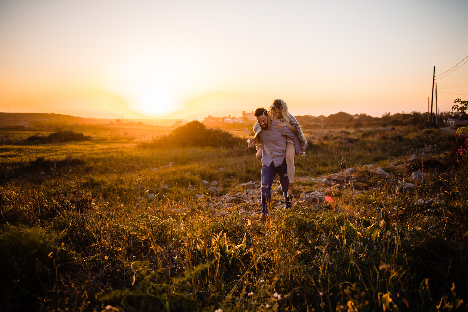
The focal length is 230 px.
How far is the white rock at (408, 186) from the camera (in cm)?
555.9
